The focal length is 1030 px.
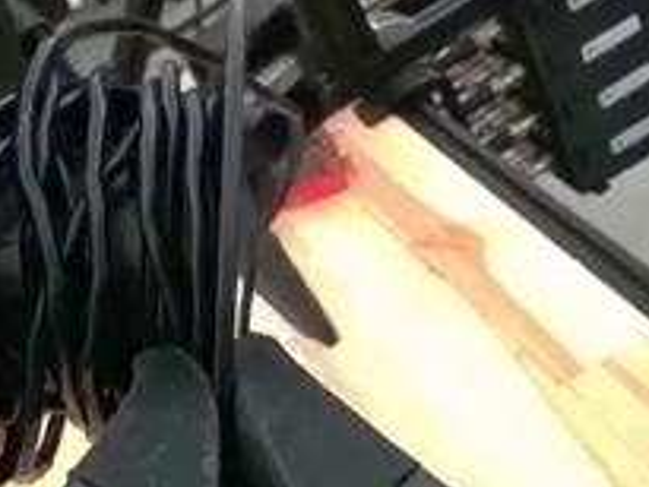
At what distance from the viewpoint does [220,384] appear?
9.3 cm

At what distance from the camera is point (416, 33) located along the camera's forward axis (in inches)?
28.40

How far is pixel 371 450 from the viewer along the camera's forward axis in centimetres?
7.9

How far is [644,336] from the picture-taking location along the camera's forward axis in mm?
498

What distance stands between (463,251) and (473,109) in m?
0.23

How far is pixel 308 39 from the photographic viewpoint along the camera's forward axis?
27.57 inches

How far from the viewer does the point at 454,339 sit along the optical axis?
1.761 feet

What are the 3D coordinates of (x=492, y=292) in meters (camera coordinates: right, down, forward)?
(0.082, 0.025, 0.551)

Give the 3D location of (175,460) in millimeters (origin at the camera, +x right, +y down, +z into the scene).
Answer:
(-11, 16, 74)

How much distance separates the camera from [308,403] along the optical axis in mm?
88

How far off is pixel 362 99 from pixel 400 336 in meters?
0.22

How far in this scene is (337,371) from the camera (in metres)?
0.55

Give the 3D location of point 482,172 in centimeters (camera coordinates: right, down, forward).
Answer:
(8.8, -4.2, 62.3)

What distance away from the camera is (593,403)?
48.0 cm
